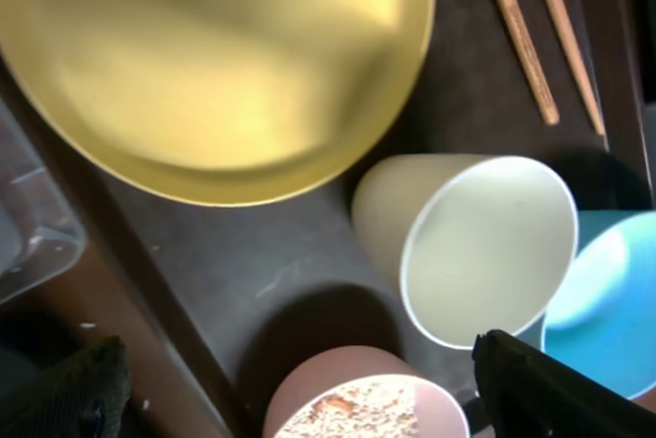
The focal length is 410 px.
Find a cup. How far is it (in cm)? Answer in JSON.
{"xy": [465, 217], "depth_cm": 20.9}
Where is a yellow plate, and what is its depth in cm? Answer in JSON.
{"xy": [223, 85], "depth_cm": 19.7}
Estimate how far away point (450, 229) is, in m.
0.218
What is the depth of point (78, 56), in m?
0.178
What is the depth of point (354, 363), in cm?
22.1
